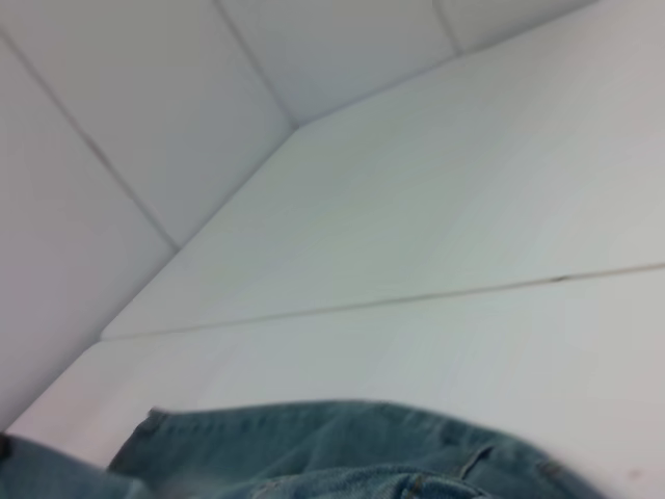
If you stretched a string from the point at (507, 61) straight to the point at (180, 102), how long would it be?
0.504 m.
the depth at the point at (192, 77)?
1.025 m.
From this vantage point, how far off is the point at (513, 92)?
0.735 m.
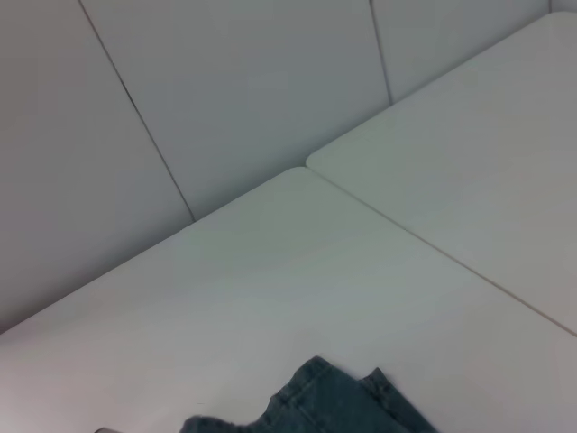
If you stretched a string from the point at (288, 232) straight to the point at (447, 106), how long would it be?
0.329 m.
the depth at the point at (288, 232)?
0.736 m.
From this vantage point, how far off is the point at (290, 409)?
0.513 m.
